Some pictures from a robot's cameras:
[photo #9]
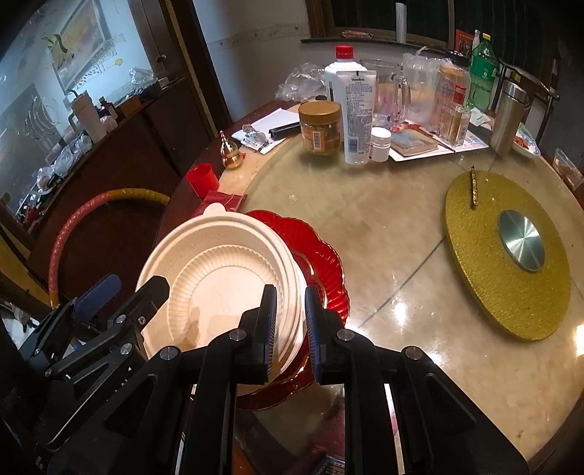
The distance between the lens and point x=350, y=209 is 12.9in.
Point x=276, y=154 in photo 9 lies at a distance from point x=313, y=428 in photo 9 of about 17.8in.
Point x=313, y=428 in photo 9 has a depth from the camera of 6.8in.
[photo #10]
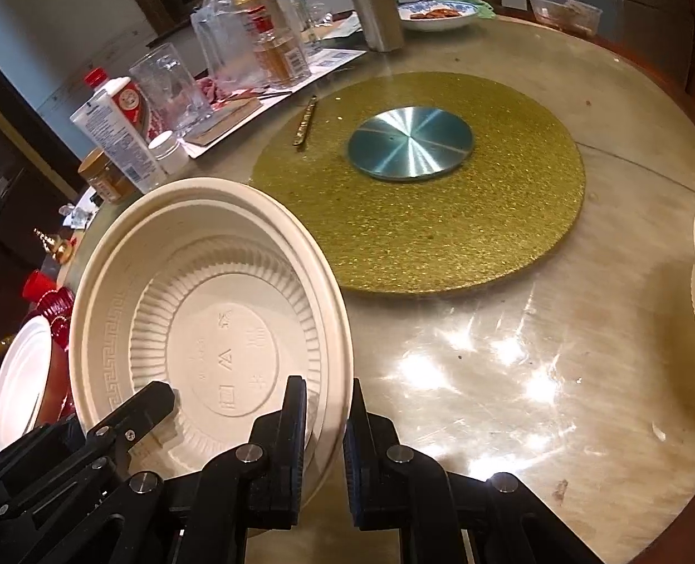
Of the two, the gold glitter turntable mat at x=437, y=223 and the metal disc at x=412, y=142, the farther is the metal disc.
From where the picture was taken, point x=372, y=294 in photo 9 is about 9.9in away.
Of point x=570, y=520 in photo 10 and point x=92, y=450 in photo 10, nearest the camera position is point x=92, y=450 in photo 10.
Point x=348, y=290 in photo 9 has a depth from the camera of 10.2in.
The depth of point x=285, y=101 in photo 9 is 23.2in.
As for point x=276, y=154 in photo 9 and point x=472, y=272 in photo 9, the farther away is point x=276, y=154 in photo 9.
